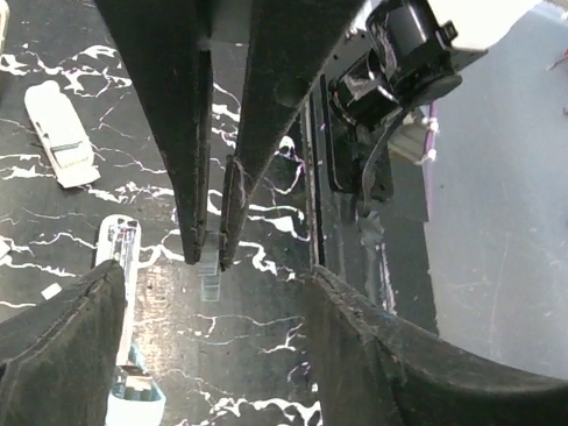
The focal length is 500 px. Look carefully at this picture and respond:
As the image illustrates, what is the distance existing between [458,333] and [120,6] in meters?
0.473

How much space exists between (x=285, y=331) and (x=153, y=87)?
12.41 inches

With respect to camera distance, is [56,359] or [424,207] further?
[424,207]

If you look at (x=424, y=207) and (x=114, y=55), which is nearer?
(x=114, y=55)

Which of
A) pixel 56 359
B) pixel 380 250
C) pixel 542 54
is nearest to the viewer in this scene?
pixel 56 359

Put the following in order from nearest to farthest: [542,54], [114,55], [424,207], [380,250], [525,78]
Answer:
[114,55] → [380,250] → [424,207] → [525,78] → [542,54]

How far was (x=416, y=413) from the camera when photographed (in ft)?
0.230

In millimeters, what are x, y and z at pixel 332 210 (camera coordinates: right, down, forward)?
(43, -3, 475)

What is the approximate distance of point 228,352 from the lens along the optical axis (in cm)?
37.7

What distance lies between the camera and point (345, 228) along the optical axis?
18.68 inches

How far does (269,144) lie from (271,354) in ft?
0.942

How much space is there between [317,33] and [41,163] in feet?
1.012

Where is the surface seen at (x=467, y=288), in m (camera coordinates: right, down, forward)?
(0.179, 0.074, 0.524)

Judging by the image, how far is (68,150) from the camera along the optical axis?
35.2 cm

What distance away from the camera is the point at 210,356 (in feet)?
1.209

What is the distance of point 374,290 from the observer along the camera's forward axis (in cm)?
46.7

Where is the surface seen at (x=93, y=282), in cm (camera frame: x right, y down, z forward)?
(-4.6, 1.7, 11.6)

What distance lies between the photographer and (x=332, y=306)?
0.117 meters

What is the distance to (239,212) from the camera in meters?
0.157

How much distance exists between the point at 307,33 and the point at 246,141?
39mm

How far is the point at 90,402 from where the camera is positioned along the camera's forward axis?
0.359 ft

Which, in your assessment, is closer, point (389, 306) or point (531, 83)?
point (389, 306)

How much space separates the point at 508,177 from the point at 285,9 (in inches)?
22.81
